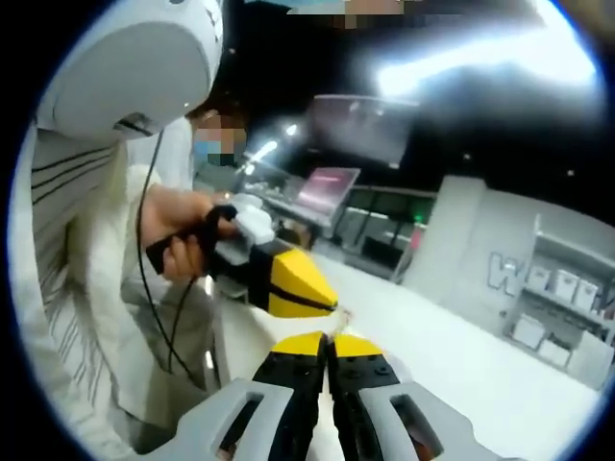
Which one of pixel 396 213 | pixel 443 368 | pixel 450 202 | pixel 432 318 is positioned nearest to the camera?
pixel 443 368

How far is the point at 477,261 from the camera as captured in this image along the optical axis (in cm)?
232.1

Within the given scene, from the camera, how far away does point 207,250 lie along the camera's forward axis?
15.0 cm

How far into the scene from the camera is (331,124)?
0.859 meters

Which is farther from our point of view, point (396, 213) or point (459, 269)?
point (396, 213)

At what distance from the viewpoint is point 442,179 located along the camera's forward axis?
314.6 centimetres

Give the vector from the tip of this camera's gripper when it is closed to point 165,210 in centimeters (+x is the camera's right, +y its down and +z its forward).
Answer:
(-15.1, -8.0, 1.7)

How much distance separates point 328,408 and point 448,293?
2970 mm

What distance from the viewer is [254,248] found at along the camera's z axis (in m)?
0.119

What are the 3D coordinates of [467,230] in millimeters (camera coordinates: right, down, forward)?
(2156, -112, 2422)

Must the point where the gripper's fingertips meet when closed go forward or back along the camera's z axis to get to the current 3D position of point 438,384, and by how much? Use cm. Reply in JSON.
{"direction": "forward", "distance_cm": 2.7}

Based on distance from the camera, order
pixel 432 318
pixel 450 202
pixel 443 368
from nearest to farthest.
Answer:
pixel 443 368 → pixel 432 318 → pixel 450 202

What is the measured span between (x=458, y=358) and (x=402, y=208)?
3.703m

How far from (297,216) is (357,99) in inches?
26.10

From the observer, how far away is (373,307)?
0.399 m

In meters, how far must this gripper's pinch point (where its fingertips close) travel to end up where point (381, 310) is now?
0.311

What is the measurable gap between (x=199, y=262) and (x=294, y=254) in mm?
93

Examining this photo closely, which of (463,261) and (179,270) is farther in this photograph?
(463,261)

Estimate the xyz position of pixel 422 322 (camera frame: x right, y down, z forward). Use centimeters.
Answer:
(26.6, 22.1, 45.1)

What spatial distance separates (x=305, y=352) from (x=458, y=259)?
120.54 inches

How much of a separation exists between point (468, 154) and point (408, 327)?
312.2 centimetres

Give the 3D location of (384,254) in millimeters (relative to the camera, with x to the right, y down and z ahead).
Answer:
(1152, 292, 3505)

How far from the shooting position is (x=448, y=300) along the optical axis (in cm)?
244.8

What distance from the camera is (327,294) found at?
0.371 feet

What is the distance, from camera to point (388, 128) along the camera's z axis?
0.712 metres

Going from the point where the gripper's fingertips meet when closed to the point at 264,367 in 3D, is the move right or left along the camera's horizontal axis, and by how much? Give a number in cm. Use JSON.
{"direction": "left", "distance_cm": 3.3}

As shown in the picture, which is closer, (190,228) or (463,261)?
(190,228)
